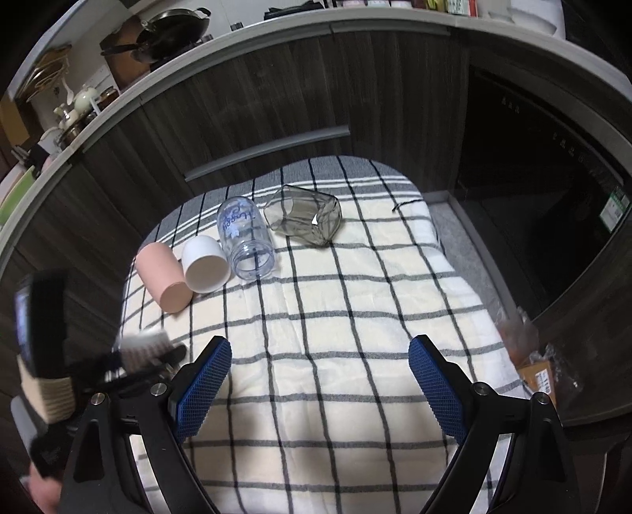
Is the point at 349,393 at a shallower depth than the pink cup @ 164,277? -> yes
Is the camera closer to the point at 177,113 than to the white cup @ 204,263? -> no
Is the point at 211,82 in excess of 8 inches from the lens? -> yes
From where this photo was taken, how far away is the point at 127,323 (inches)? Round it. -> In this image, the depth of the point at 127,323 is roughly 13 inches.
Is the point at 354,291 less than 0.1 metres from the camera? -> no
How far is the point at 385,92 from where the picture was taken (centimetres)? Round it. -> Relative to the camera, the point at 385,92 sits at a depth of 56 centimetres.
